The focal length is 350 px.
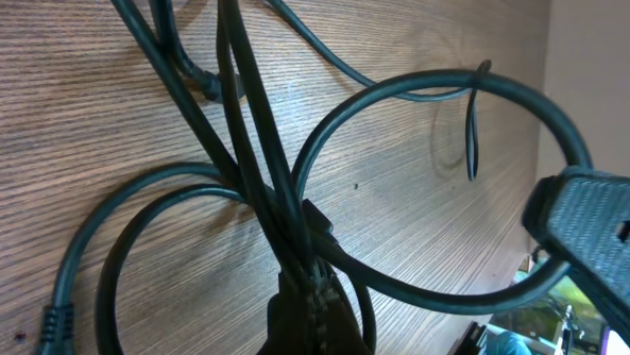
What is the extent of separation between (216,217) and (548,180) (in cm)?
14.4

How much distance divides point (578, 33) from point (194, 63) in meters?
0.80

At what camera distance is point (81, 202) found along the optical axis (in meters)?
0.13

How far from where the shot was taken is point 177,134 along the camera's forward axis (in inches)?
6.19

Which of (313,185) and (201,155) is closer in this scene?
(201,155)

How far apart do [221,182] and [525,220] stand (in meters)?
0.14

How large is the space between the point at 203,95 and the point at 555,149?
0.81 m

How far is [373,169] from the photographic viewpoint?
0.28 metres

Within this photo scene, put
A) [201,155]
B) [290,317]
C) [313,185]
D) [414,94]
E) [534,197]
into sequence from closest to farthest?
[290,317]
[534,197]
[201,155]
[313,185]
[414,94]

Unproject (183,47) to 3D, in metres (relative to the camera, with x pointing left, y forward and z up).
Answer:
(0.058, 0.154, 0.058)

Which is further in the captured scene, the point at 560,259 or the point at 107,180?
the point at 107,180

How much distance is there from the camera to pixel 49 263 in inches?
5.02

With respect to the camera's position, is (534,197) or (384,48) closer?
(534,197)

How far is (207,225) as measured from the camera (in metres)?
0.17

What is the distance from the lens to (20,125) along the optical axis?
117mm

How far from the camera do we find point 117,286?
14.5 centimetres

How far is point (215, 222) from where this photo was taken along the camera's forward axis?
17.7 cm

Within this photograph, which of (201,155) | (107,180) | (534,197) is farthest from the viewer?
(201,155)

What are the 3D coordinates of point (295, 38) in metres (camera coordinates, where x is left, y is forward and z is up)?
(0.011, 0.202, 0.081)

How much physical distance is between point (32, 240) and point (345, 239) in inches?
7.41

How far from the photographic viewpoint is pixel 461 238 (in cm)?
45.5

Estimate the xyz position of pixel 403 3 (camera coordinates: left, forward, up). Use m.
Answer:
(-0.072, 0.281, 0.142)

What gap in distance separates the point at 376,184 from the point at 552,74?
25.43 inches
